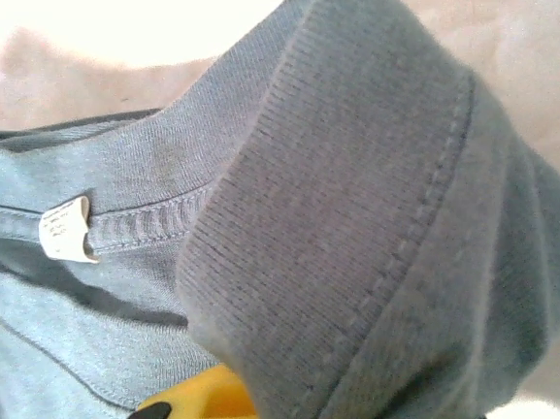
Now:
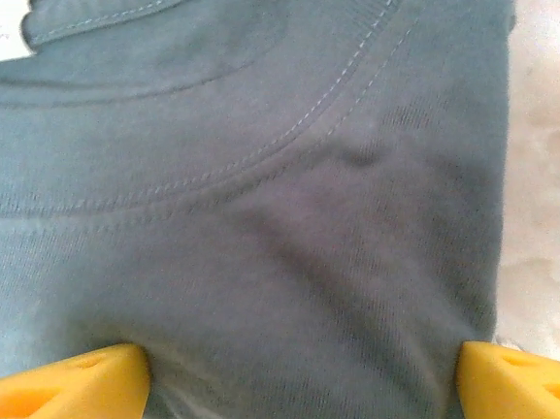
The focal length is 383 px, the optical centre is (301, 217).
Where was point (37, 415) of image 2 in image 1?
on the gripper
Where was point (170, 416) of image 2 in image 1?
out of view
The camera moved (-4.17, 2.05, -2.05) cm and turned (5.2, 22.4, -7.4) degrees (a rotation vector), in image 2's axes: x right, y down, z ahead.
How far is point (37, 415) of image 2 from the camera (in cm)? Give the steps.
Same point in image 1: it moves with the camera, so can't triangulate
Depth ≈ 6.0 cm
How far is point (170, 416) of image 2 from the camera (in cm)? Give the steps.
Same point in image 1: out of view, so can't triangulate
Depth ≈ 9.8 cm
